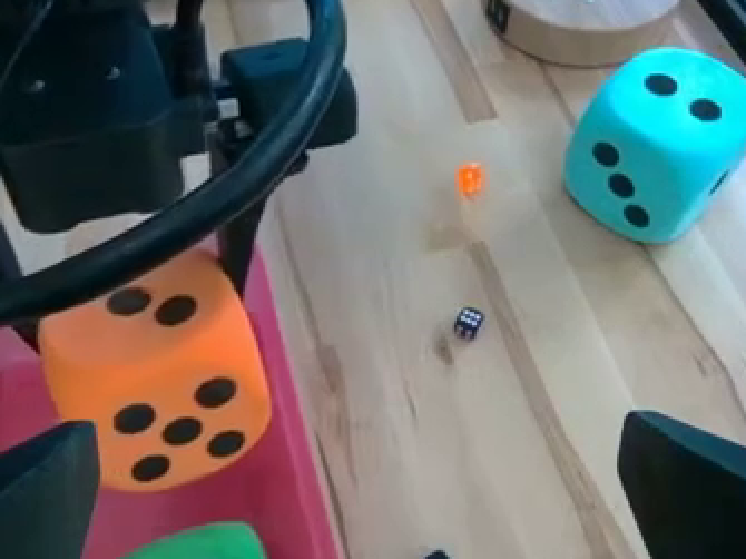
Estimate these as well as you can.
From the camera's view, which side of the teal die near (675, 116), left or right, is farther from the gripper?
right
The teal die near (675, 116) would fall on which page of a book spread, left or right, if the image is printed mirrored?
left
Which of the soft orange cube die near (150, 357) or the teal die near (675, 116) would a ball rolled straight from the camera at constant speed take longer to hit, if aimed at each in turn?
the teal die
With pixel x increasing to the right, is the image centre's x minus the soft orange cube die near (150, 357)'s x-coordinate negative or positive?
positive
